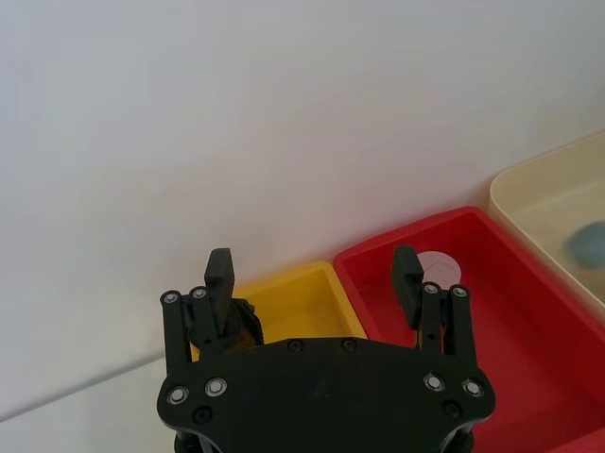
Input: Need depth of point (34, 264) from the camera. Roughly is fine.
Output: 28 centimeters
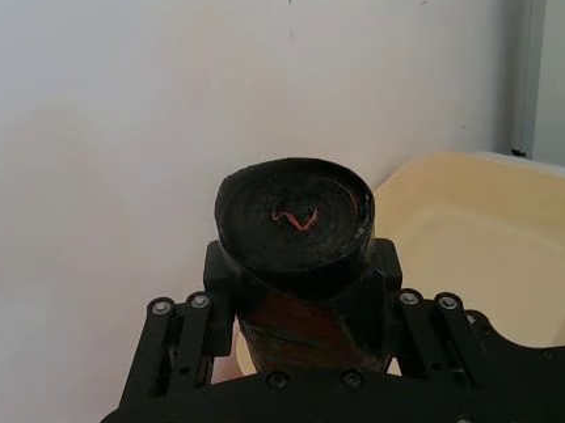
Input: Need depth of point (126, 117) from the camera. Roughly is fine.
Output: 33 centimeters
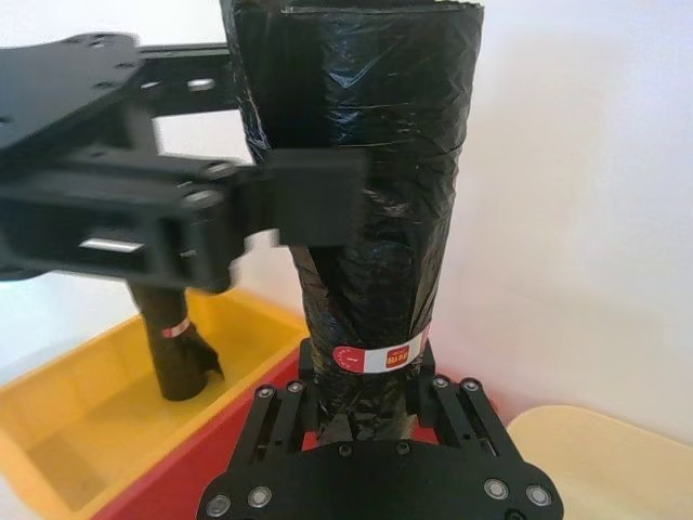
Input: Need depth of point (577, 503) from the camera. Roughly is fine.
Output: 32 centimeters
